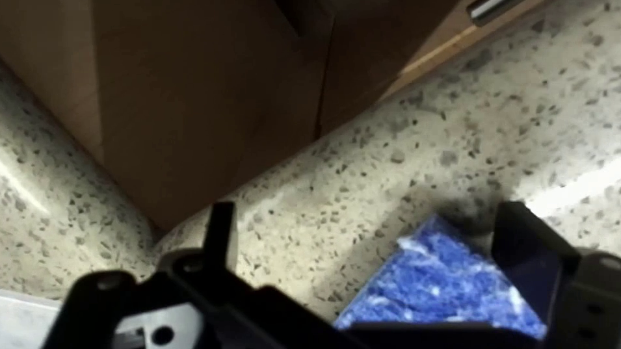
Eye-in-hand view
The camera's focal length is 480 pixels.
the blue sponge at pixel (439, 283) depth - 168 millimetres.
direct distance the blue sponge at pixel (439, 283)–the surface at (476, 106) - 61 millimetres.
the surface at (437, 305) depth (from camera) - 170 millimetres.
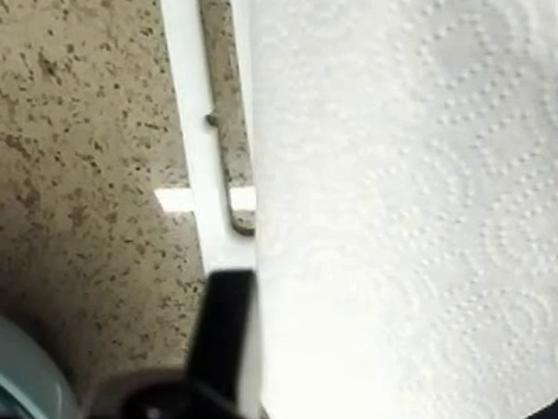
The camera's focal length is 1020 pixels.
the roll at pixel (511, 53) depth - 285 millimetres.
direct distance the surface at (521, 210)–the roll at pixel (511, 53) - 58 millimetres.
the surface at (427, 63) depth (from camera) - 283 millimetres.
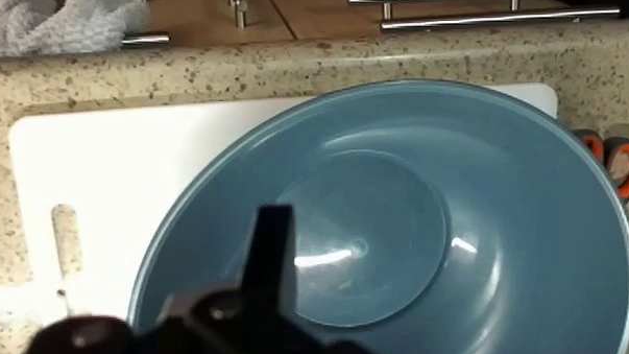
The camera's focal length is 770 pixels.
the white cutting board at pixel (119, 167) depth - 503 millimetres.
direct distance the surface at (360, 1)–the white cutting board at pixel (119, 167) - 304 millimetres.
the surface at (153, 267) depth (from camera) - 396 millimetres.
